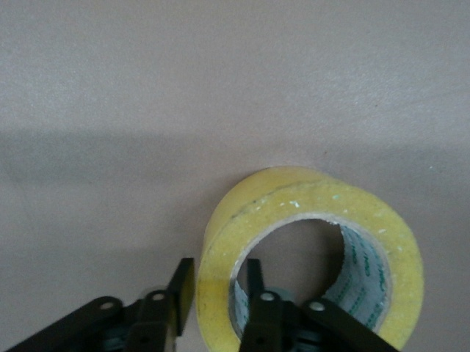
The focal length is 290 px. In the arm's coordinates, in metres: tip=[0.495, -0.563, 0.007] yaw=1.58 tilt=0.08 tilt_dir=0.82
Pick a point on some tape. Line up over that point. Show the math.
Tape: at (308, 206)
Spot straight below the gripper: (219, 286)
Gap right in the picture ~ 0.041 m
Gap up in the picture ~ 0.055 m
Picture right, in the arm's axes = (cos(yaw), sin(yaw)) = (cos(1.58), sin(1.58)) = (-0.009, 1.000)
Picture up, in the arm's axes = (-sin(yaw), cos(yaw)) = (-1.000, -0.009)
Move = gap right * picture right + gap up * picture up = 0.041 * (-0.009, 1.000) + 0.055 * (-1.000, -0.009) = (-0.055, 0.041) m
Goal = tip + move = (0.495, -0.563) + (-0.055, 0.041) = (0.440, -0.522) m
Distance to move = sqrt((-0.055)**2 + 0.041**2) = 0.069 m
Lined up already (within 0.02 m)? 0.069 >= 0.02, so no
